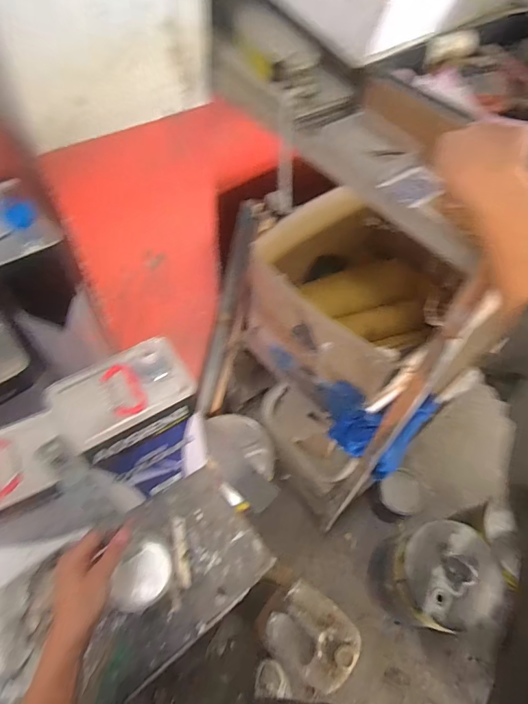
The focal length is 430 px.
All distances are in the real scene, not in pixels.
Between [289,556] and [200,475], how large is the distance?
896mm

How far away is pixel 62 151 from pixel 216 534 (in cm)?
61.0

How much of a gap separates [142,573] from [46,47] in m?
0.644

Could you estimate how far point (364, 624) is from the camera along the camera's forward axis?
4.487ft

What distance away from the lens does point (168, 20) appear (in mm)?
547

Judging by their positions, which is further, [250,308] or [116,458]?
[250,308]

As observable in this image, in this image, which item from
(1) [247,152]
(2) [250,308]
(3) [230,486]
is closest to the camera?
(1) [247,152]

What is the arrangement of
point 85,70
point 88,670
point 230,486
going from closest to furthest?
point 85,70, point 88,670, point 230,486

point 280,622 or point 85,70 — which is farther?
point 280,622

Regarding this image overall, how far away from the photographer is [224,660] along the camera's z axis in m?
1.269

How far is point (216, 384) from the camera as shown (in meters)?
1.237

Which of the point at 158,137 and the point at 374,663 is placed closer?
the point at 158,137

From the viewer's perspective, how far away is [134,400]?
53.3 cm

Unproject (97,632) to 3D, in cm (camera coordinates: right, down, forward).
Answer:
(-23.6, 39.8, 61.0)

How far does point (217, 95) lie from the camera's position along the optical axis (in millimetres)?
671

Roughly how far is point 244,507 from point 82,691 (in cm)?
70.2

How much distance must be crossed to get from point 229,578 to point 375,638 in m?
0.960

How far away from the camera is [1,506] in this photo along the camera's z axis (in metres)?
0.524

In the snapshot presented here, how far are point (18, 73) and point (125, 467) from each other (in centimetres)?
48.4

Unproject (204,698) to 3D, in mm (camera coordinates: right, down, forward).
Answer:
(-173, 995, 1237)

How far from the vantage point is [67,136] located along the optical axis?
0.566 metres

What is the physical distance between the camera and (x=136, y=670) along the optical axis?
594 millimetres

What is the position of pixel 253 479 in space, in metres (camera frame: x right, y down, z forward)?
(-0.031, 0.372, 1.251)
